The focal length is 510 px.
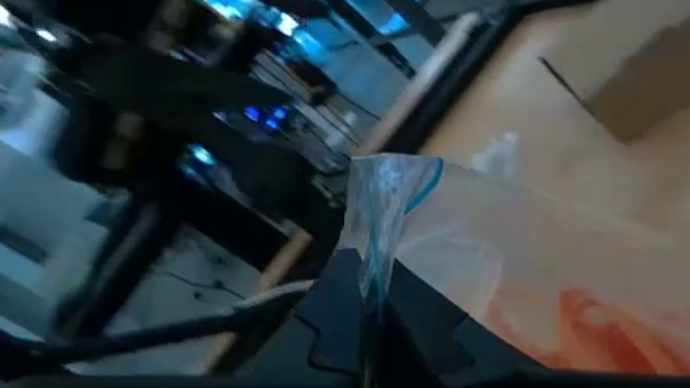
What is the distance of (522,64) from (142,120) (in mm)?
457

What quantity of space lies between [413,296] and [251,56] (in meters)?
0.939

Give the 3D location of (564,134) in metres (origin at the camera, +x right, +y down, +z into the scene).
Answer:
(0.188, -0.051, 0.448)

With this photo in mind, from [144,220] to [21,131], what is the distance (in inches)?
187.98

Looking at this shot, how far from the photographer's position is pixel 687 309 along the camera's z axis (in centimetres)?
27.9

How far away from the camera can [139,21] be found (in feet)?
0.788

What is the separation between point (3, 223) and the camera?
4.697m

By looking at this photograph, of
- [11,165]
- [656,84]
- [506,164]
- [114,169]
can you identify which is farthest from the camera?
[11,165]

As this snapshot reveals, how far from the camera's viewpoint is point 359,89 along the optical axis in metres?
3.342

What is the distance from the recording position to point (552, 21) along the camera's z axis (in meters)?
0.587

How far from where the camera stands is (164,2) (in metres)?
0.243

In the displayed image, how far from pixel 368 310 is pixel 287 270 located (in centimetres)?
63.6

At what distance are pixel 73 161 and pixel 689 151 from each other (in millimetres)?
368

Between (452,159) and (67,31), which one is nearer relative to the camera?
(67,31)

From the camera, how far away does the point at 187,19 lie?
0.832 feet

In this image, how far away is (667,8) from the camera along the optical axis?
355 mm

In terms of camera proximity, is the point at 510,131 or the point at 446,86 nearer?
the point at 510,131

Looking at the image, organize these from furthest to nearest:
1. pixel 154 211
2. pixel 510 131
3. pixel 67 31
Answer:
pixel 154 211, pixel 510 131, pixel 67 31

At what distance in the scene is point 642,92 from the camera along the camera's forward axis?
362mm

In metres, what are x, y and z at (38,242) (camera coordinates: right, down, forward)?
(-3.058, 0.482, 4.811)

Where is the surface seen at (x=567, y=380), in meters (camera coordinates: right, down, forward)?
(0.015, 0.013, 0.036)

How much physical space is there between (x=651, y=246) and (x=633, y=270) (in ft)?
0.059

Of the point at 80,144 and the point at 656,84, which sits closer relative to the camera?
the point at 80,144
